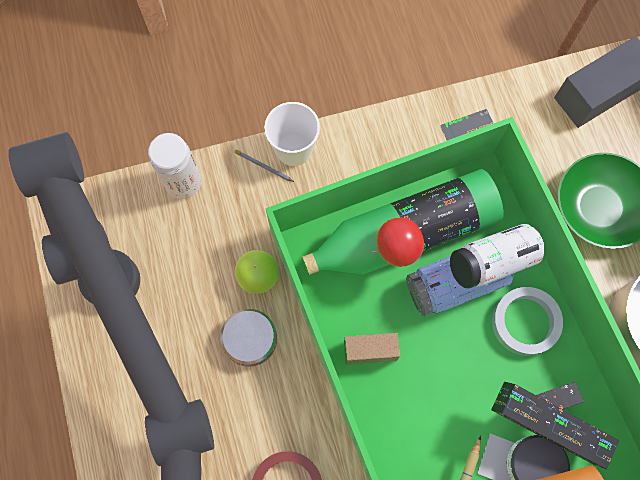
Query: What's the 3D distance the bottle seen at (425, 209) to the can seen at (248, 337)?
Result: It's about 32.9 centimeters.
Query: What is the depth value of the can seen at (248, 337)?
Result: Looks like 119.2 centimeters.
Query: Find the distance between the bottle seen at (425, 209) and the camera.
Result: The camera is 118.8 centimeters from the bottle seen at (425, 209).
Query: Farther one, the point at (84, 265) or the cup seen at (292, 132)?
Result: That would be the cup seen at (292, 132).
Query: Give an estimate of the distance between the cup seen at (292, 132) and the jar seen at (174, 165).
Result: Somewhere around 23.9 centimeters.
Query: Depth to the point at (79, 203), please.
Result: Somewhere near 103.5 centimeters.
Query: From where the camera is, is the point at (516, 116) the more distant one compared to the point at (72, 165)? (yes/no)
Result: Yes.
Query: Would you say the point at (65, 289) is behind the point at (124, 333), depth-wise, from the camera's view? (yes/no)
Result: Yes.
